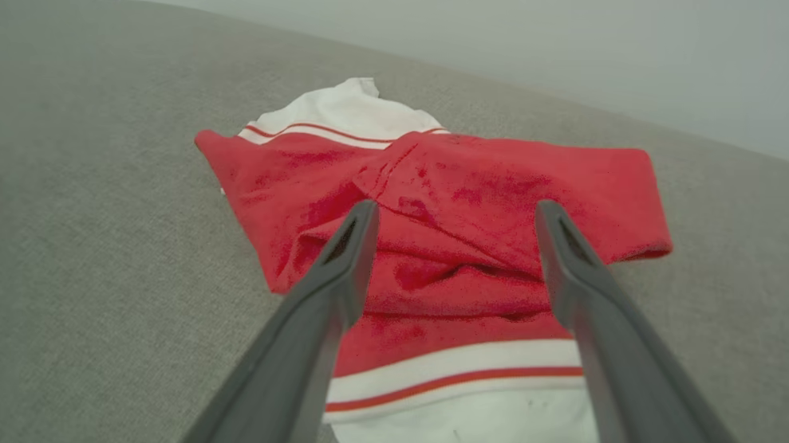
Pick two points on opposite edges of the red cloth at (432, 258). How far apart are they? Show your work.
Real size ≈ 10.7 cm
Edges: (432, 350), (434, 134)
Apparent size = √((434 − 432)² + (350 − 134)²) = 216 px
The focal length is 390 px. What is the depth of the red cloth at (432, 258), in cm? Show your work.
Distance from the camera = focal length × real size / apparent size = 390 × 10.7 / 216 = 19.3 cm
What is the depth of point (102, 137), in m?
0.285
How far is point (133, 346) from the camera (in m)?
0.187
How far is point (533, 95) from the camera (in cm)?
40.6
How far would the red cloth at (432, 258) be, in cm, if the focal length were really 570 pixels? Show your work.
Distance from the camera = focal length × real size / apparent size = 570 × 10.7 / 216 = 28.2 cm
